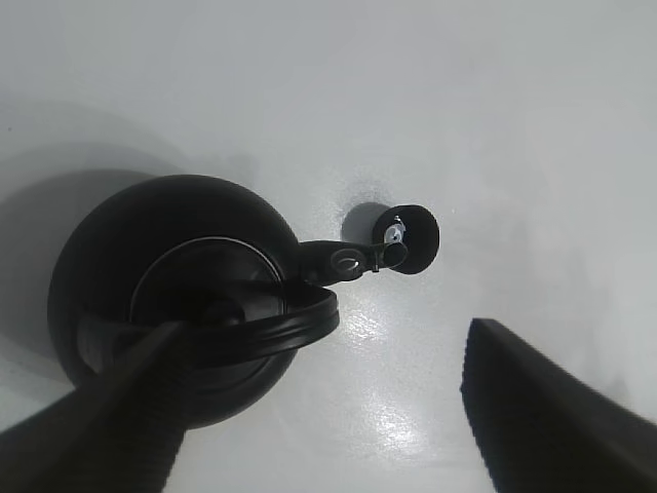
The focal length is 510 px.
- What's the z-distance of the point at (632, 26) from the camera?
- 20 in
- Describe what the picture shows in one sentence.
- Seen from above, a black kettle with a handle and a spout sits on a pale surface next to a small, round black object, with two dark gripper fingers at the bottom edge.
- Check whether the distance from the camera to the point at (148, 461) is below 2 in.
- no
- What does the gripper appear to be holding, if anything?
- Nothing, its fingers look open.
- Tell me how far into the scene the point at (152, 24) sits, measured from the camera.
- 12 in
